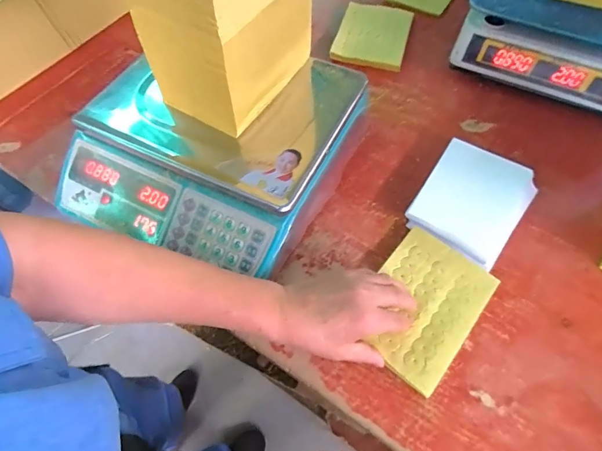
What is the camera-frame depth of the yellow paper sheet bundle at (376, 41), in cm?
66.4
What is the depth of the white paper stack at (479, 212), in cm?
48.8
